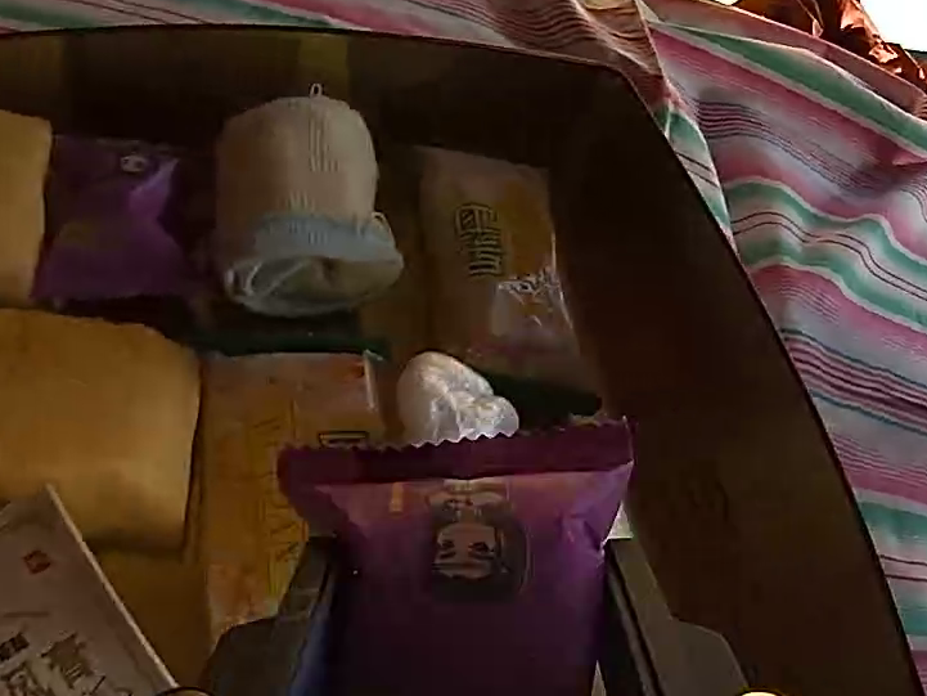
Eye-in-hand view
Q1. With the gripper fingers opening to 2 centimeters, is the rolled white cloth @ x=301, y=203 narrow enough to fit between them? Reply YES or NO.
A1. NO.

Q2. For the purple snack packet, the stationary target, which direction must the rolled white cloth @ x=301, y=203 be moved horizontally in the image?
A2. Right.

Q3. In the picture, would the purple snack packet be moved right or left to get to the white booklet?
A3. Left.

